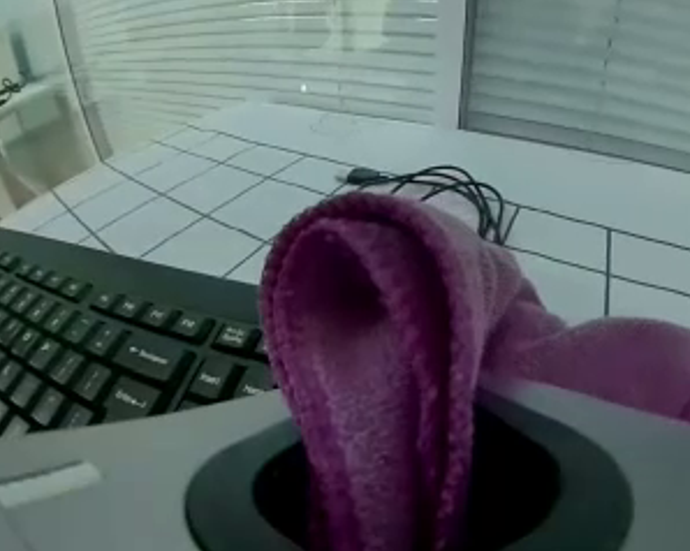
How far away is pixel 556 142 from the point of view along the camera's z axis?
339 mm

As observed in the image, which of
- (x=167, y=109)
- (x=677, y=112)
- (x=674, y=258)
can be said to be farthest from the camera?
(x=167, y=109)

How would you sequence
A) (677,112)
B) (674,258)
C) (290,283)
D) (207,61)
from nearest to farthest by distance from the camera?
(290,283) < (674,258) < (677,112) < (207,61)

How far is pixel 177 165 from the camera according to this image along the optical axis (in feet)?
1.123

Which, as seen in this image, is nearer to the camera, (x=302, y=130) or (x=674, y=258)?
(x=674, y=258)

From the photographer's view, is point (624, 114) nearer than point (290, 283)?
No

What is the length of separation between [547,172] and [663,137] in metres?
0.174

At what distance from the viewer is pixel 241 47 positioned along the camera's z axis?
474mm

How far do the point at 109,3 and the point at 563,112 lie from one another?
3.033 ft

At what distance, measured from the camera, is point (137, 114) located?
0.756 meters

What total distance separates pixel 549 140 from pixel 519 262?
9.83 inches

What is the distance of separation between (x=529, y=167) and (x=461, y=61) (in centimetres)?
14.9

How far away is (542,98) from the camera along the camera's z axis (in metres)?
0.314

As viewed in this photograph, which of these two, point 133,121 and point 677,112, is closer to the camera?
point 677,112

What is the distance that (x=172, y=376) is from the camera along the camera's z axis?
0.461 feet

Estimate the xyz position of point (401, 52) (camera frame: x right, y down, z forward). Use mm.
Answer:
(60, -262, 353)

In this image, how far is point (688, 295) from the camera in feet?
0.491

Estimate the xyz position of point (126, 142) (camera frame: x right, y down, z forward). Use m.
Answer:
(-0.619, -0.336, 0.873)

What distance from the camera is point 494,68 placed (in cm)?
32.0

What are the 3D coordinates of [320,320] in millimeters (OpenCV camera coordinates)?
(-5, 9, 73)

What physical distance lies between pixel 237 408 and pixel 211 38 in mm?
617

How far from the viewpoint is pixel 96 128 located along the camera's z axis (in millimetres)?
935

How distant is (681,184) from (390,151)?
0.952 feet
